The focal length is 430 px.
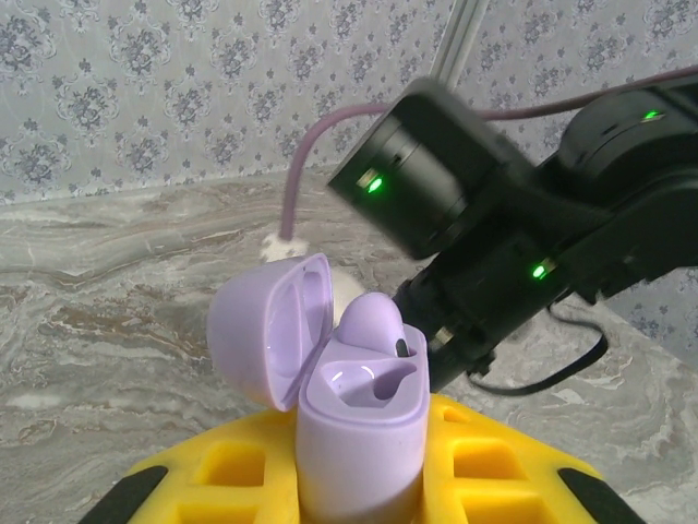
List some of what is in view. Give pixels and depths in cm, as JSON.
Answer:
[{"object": "lid", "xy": [262, 328], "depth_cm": 5.9}, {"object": "pale lavender plastic charging case", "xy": [360, 426], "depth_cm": 5.7}]

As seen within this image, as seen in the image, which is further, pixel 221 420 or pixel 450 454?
pixel 221 420

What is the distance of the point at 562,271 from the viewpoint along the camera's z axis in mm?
193

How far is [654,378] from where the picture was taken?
537 mm

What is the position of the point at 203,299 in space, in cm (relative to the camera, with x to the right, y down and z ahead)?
(-15.5, 3.8, 44.0)

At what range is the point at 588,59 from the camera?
65.0 cm

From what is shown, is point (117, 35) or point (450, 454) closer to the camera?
point (450, 454)

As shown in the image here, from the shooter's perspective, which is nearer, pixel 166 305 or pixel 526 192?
pixel 526 192

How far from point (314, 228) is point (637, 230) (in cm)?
46.9

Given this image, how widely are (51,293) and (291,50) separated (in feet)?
1.43

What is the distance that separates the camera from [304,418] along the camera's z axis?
61 mm

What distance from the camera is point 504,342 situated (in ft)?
1.69

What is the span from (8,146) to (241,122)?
279 millimetres

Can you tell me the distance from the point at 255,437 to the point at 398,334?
32mm

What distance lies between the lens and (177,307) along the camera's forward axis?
424 millimetres

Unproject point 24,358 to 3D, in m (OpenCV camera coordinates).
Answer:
(-0.266, 0.077, 0.341)

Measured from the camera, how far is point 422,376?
7.3 cm

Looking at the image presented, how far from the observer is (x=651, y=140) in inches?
5.88
